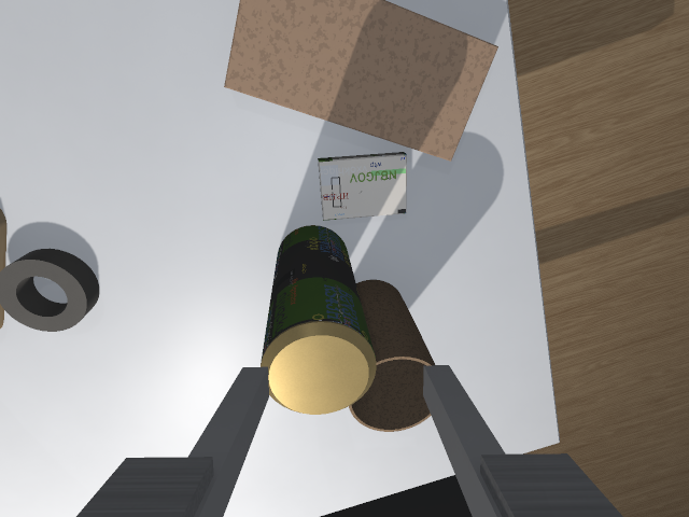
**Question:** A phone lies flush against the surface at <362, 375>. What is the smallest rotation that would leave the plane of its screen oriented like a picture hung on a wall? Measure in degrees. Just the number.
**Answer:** 89

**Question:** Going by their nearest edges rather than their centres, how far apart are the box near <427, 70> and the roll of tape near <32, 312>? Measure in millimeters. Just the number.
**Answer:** 164

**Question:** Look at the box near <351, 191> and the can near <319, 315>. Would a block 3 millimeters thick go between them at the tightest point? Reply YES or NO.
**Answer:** YES

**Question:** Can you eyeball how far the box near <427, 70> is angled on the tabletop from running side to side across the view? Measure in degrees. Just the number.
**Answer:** 18

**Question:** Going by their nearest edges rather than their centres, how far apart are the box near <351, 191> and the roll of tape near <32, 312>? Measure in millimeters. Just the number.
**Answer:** 172

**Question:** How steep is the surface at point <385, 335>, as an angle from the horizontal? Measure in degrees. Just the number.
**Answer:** 90

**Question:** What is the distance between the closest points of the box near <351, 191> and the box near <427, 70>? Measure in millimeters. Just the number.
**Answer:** 5

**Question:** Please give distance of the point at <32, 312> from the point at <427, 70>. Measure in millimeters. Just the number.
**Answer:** 310

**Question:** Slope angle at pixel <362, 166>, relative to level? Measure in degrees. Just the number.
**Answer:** 0

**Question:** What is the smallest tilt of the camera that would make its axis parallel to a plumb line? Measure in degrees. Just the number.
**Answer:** 25

